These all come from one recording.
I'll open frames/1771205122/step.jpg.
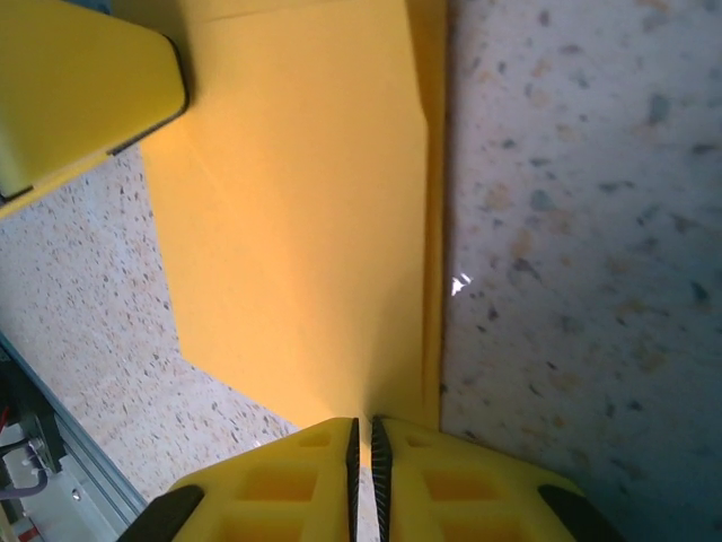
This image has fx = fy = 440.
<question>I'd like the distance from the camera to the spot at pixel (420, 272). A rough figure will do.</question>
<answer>7 centimetres</answer>
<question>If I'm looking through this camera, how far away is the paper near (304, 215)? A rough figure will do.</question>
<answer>9 centimetres</answer>
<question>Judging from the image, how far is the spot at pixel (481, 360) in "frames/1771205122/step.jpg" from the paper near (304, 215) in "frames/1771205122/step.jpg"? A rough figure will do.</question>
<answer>4 centimetres</answer>
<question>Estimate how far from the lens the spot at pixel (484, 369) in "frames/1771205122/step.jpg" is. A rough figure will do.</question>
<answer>7 centimetres</answer>
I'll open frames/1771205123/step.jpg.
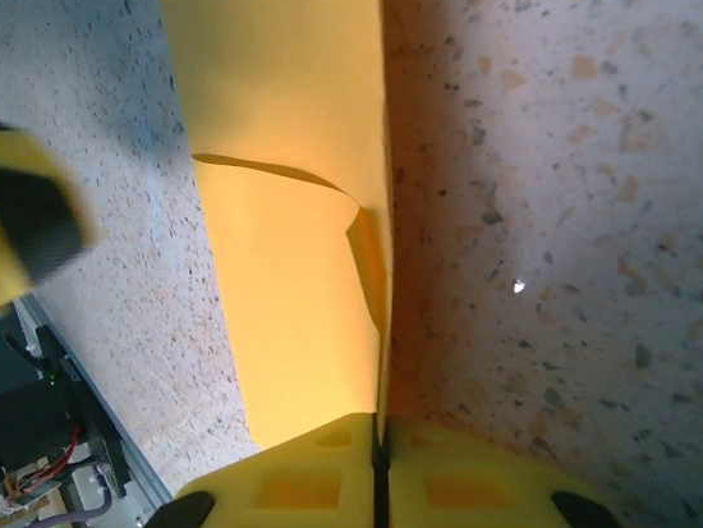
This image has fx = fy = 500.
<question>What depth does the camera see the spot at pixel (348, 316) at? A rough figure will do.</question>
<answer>10 centimetres</answer>
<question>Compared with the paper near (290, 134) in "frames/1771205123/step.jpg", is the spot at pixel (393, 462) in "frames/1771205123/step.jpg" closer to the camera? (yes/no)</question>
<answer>yes</answer>
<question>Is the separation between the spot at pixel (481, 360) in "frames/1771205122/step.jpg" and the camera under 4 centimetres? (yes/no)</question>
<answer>no</answer>
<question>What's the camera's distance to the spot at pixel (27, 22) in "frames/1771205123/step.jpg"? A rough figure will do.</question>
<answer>23 centimetres</answer>
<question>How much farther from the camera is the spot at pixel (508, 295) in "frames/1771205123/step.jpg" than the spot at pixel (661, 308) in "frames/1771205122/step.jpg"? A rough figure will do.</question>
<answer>2 centimetres</answer>
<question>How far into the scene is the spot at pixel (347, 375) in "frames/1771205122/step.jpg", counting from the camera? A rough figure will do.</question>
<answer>9 centimetres</answer>
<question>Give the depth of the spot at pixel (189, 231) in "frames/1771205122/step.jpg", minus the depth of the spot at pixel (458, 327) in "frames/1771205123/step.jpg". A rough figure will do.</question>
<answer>3 centimetres</answer>
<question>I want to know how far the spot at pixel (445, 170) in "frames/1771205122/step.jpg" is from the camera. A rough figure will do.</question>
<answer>7 centimetres</answer>
